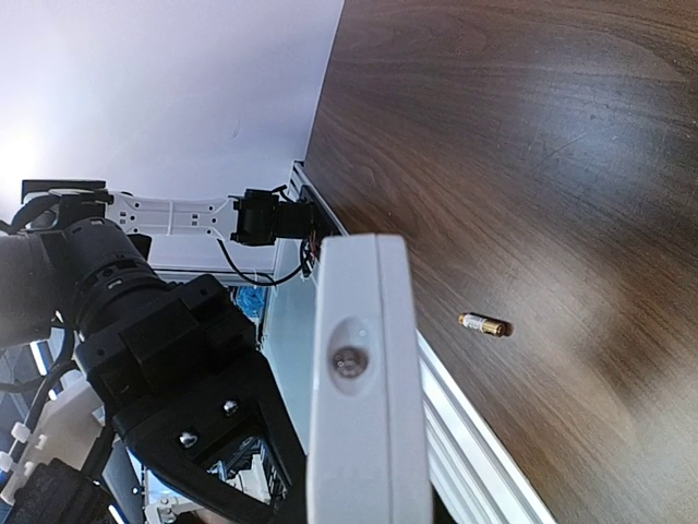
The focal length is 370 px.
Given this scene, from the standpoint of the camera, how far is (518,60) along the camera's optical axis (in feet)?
0.772

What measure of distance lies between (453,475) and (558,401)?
13.7 cm

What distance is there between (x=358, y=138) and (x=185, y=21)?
1.393 ft

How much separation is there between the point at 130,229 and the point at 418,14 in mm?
447

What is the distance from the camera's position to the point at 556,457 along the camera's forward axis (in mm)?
194

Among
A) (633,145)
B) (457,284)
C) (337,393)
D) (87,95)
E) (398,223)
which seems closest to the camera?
(337,393)

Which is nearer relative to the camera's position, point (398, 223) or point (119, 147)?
point (398, 223)

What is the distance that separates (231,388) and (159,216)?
40.2 cm

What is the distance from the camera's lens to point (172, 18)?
0.530m

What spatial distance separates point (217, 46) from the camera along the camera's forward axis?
0.587 m

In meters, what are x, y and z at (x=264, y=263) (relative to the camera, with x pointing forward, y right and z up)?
(0.866, -0.214, -0.009)

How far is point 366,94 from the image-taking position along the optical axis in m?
0.475

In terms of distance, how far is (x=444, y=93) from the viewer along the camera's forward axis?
0.322 metres

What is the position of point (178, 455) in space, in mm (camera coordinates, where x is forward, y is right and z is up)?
(106, -61, -68)

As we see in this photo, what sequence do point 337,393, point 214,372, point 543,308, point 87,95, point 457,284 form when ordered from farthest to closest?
1. point 87,95
2. point 457,284
3. point 543,308
4. point 214,372
5. point 337,393

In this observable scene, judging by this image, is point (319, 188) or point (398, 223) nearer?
point (398, 223)

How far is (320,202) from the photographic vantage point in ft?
2.017

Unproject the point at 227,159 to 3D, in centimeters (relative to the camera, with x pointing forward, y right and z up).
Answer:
(71.3, -26.1, 20.5)

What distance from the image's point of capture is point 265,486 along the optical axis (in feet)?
2.820

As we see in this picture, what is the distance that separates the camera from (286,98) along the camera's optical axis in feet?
2.252

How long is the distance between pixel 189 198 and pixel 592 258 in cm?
73.8

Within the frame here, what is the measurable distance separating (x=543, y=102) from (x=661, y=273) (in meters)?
0.140

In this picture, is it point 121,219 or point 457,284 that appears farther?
point 121,219
